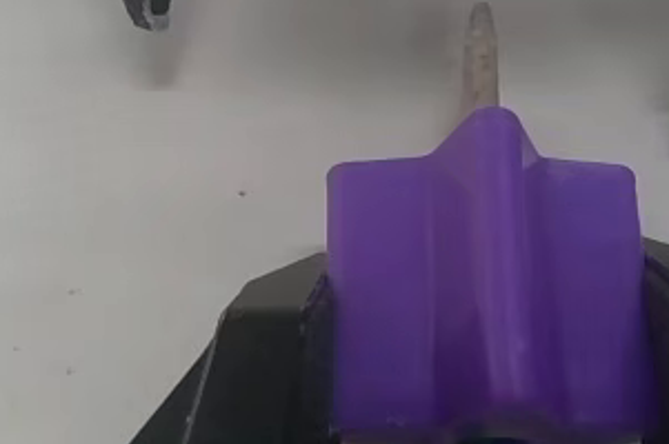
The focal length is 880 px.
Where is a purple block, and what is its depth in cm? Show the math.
Position in the image: (485, 258)
Edge pixels: (336, 297), (640, 284)
Apparent size = √((640 − 336)² + (297 − 284)²) = 304 px
Physical size ≈ 2.9 cm
Distance = focal length × physical size ÷ apparent size = 880 × 2.9 ÷ 304 = 8.4 cm
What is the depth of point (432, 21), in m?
0.125
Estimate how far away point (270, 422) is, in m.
0.064
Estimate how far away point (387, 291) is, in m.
0.083
